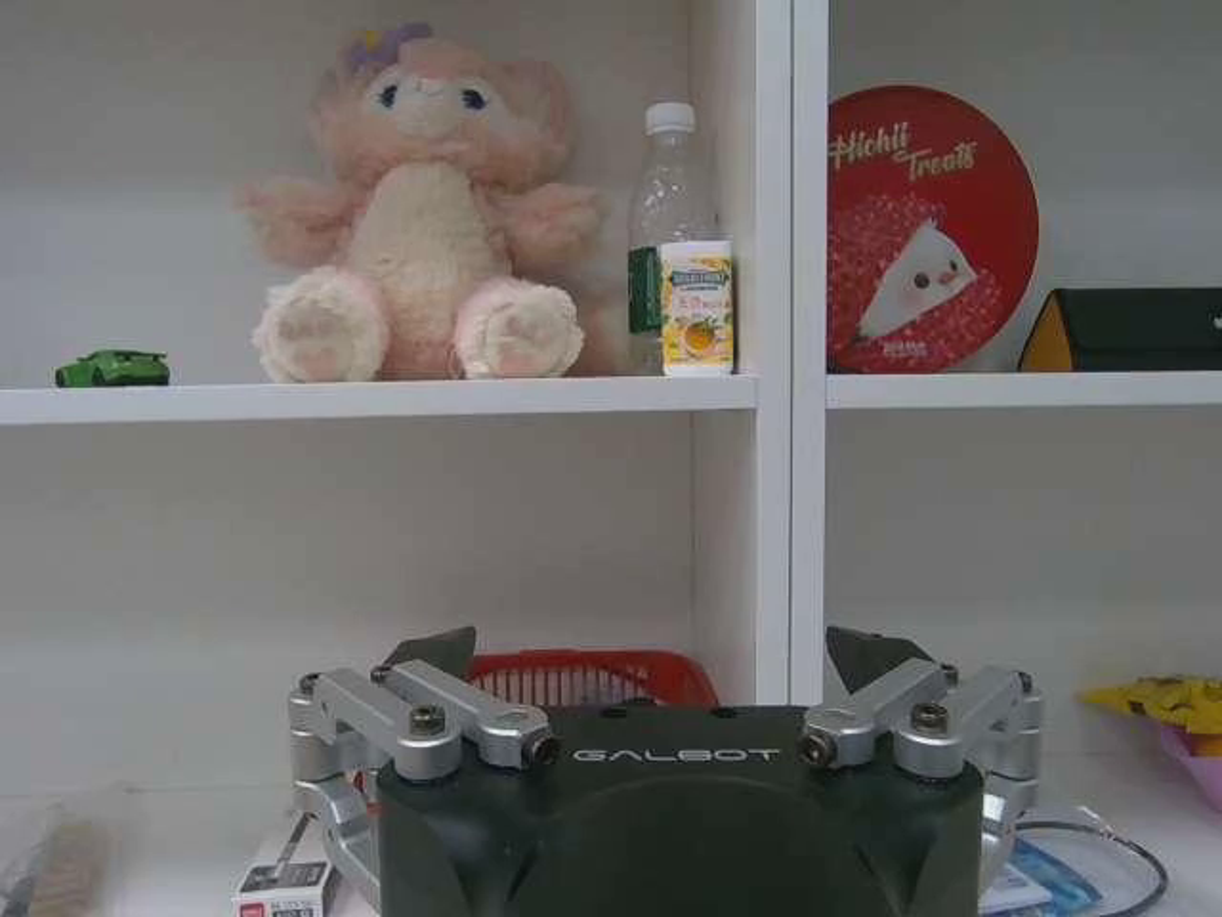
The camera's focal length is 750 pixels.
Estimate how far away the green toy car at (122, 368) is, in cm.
46.4
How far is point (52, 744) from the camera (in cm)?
64.3
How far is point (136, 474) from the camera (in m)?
0.625
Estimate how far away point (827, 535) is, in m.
0.658
